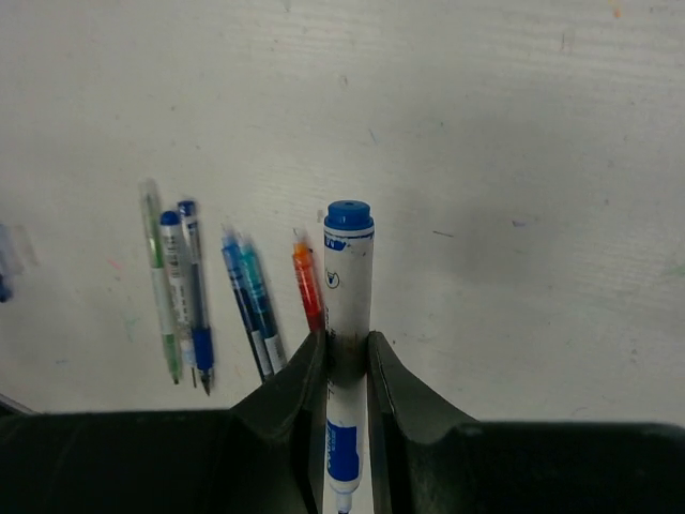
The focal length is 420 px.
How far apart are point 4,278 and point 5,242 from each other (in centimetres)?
3.9

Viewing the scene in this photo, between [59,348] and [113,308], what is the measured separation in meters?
0.095

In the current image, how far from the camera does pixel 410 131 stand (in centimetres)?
18.4

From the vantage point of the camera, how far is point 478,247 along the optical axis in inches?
7.50

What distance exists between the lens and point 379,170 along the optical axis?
19.5 centimetres

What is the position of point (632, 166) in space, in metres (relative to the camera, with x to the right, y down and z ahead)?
(0.107, -0.037, 0.158)

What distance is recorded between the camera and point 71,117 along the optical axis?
0.256 metres

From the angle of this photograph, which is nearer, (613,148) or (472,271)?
(613,148)

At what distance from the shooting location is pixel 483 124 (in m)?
0.172

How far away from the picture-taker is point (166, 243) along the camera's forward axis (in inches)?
9.75

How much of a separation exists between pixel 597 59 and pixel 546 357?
0.126m

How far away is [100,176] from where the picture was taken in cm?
26.4

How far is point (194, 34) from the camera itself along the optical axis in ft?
0.676

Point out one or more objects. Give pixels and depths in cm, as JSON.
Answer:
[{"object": "marker", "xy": [350, 267], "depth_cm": 12.2}]

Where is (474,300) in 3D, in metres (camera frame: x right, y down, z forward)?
(0.059, 0.017, 0.200)

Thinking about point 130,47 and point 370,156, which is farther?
point 130,47

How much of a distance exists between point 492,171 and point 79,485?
0.176 metres

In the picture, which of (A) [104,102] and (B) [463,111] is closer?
(B) [463,111]
